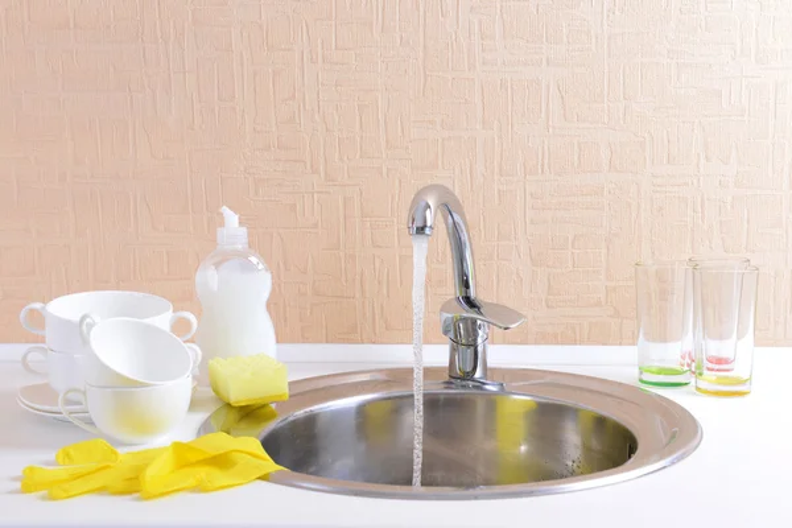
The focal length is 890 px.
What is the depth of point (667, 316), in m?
1.23
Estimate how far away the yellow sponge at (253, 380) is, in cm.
112.0
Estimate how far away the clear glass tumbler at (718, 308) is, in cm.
126.0
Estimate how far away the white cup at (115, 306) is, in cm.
118.4
